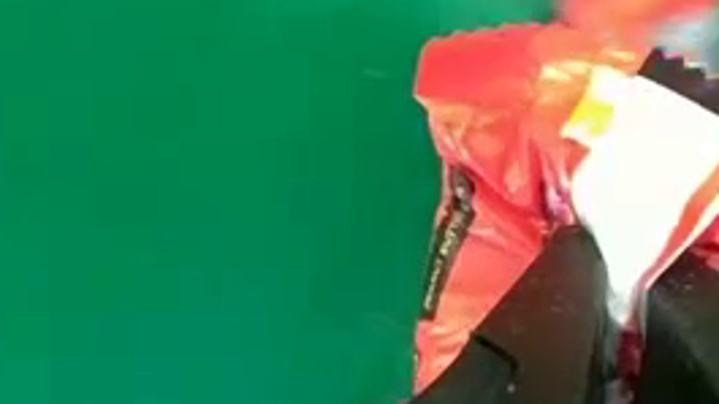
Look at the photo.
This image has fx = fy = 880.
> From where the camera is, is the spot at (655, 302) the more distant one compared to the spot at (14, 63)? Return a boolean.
false
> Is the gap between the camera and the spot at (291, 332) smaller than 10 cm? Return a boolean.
false
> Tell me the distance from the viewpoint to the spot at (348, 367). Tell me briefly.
Estimated at 18.7 cm.
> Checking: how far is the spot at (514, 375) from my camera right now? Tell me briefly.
Roughly 6.9 cm.
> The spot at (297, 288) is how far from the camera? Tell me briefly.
I'd estimate 18.2 cm.
